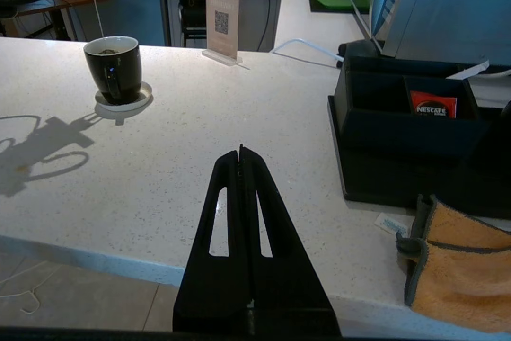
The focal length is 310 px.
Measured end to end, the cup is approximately 4.7 in.
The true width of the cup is 3.2 in.
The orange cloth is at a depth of 10.6 in.
